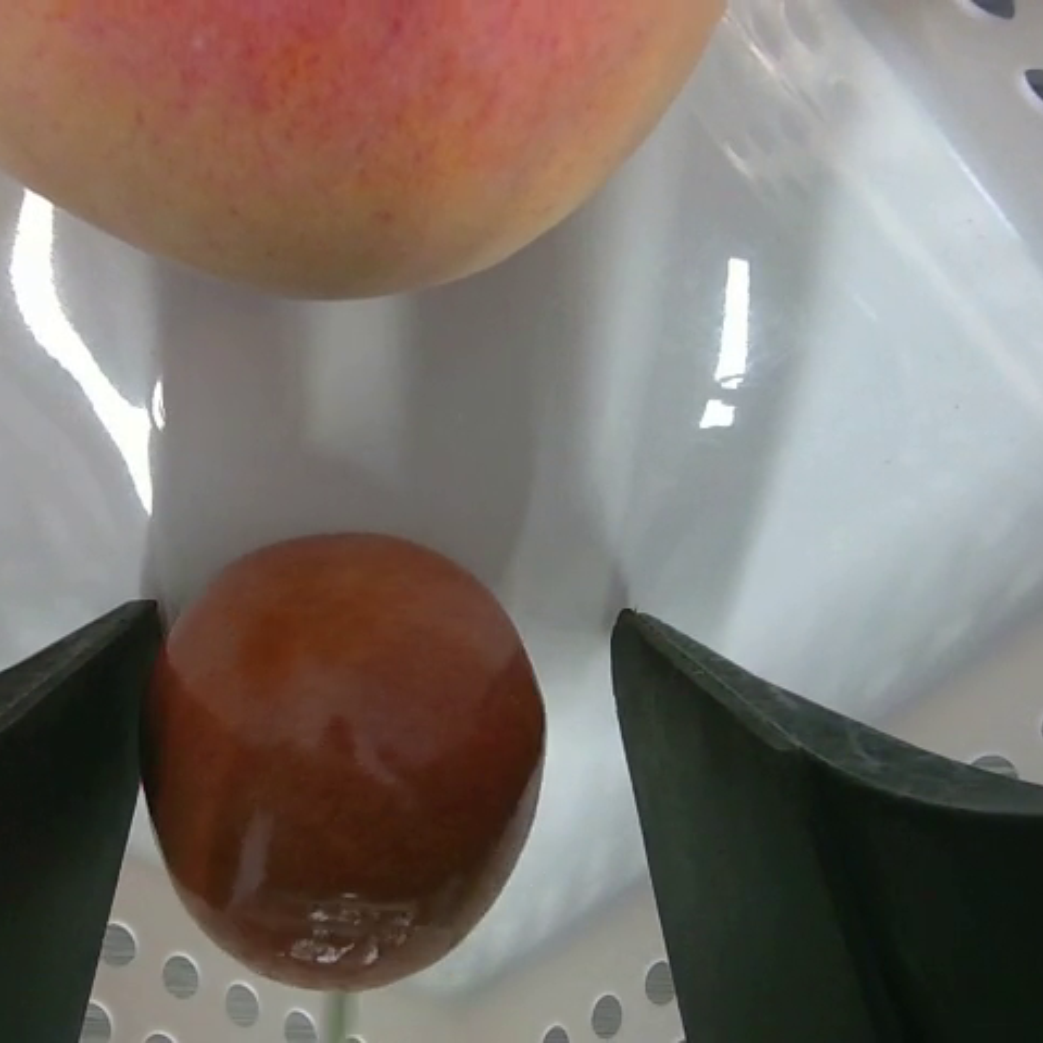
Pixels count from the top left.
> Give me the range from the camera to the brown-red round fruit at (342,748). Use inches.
4.0 in
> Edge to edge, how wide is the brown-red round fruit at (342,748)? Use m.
0.055 m
